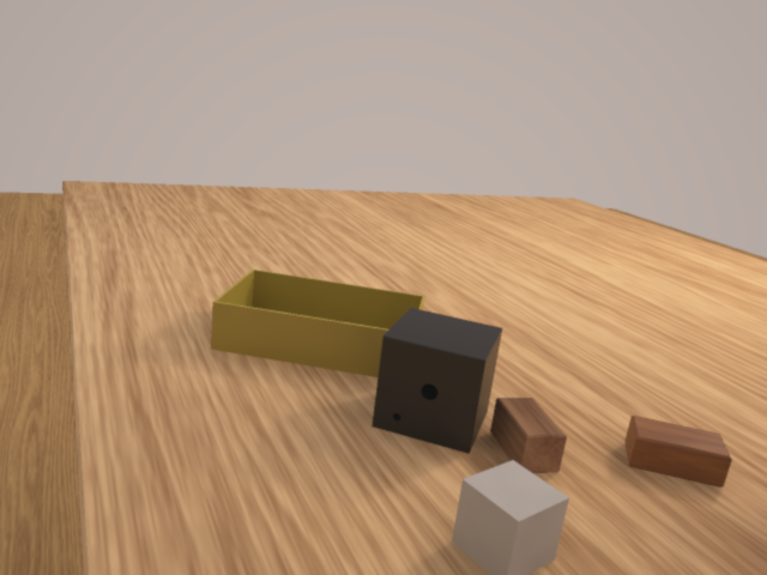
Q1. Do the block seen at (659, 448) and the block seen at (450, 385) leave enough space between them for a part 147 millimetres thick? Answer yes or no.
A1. no

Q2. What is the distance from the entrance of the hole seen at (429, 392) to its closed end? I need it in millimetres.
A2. 15

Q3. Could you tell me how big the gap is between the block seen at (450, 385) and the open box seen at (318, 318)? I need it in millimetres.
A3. 13

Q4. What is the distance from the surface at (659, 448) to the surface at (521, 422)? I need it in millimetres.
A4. 83

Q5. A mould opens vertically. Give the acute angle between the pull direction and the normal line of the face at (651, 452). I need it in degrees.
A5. 90

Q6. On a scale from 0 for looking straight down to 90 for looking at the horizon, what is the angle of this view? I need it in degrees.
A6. 72

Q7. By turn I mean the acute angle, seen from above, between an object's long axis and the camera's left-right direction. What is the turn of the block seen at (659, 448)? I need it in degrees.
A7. 14

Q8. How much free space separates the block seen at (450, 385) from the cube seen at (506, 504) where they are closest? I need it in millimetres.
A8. 58

